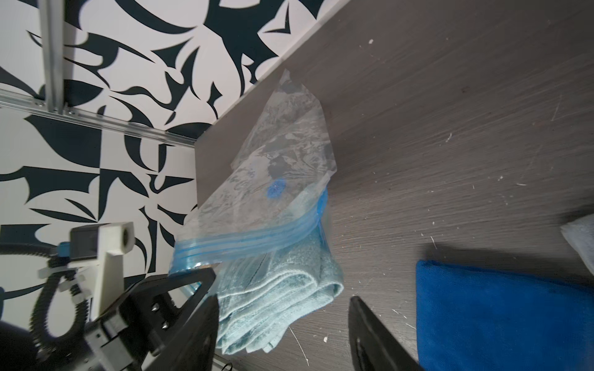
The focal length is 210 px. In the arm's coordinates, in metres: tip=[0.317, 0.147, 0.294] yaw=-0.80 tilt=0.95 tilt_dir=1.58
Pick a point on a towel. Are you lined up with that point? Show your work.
Towel: at (282, 289)
Spot straight below the gripper: (434, 247)
Error right in the picture ≈ -0.068 m
Error up in the picture ≈ -0.020 m
Picture right, in the arm's axes = (cos(yaw), sin(yaw)) = (cos(-0.80), sin(-0.80)) = (0.697, -0.717)
Picture up, in the arm's axes = (-sin(yaw), cos(yaw)) = (0.717, 0.697)
Move = error right · picture right + error up · picture up = -0.068 · (0.697, -0.717) + (-0.020) · (0.717, 0.697) = (-0.062, 0.035) m
Goal = tip + move = (0.317, 0.147) + (-0.062, 0.035) = (0.255, 0.182) m
Length of the move = √((-0.062)² + 0.035²) = 0.071 m
Lined up (within 0.02 m)? 0.071 ≥ 0.02, so no
